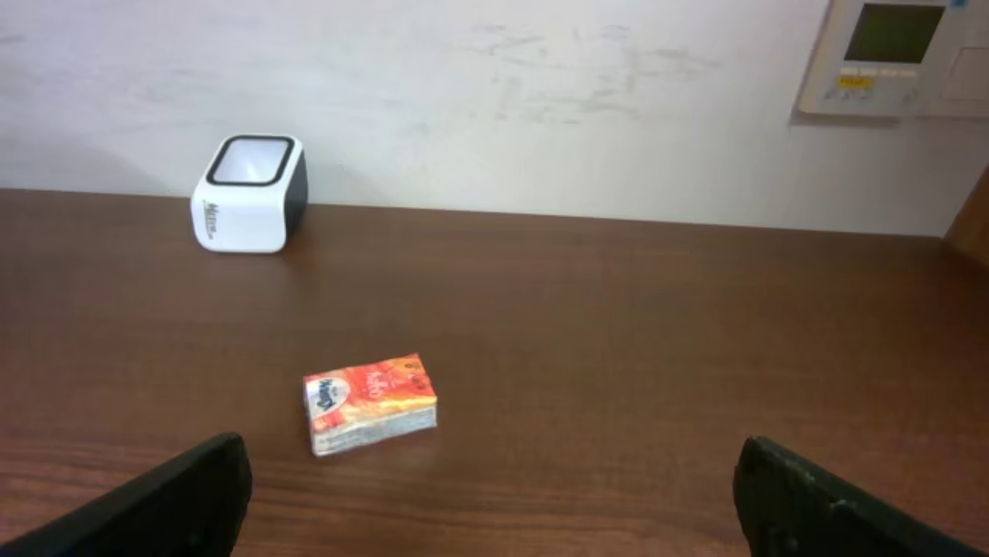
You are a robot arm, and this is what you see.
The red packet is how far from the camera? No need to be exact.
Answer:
Around 30 cm.
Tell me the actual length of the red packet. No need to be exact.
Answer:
Around 7 cm.
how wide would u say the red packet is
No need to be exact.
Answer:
Around 5 cm.
